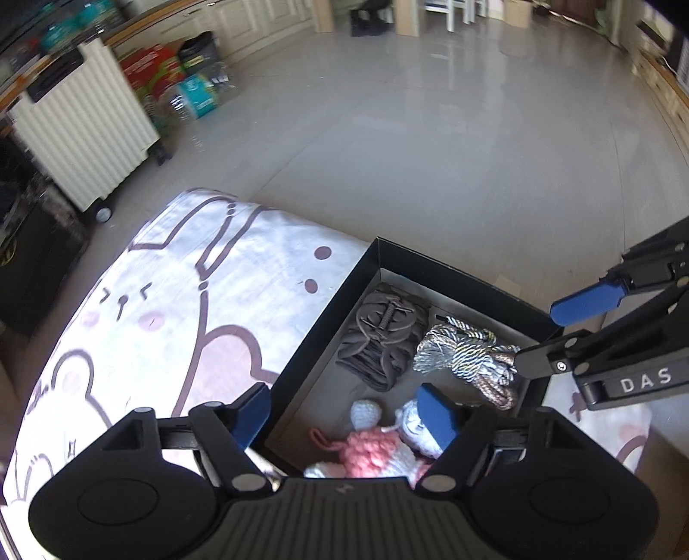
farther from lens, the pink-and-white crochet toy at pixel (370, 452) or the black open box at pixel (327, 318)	The black open box.
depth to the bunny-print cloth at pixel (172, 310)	35.6 cm.
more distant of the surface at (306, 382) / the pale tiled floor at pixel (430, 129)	The pale tiled floor at pixel (430, 129).
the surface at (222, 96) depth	96.5 cm.
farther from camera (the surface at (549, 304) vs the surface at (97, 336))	The surface at (549, 304).
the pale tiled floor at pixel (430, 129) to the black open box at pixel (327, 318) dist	72.1 cm.
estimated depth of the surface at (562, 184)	59.2 cm.
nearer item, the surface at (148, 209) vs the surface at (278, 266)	The surface at (278, 266).
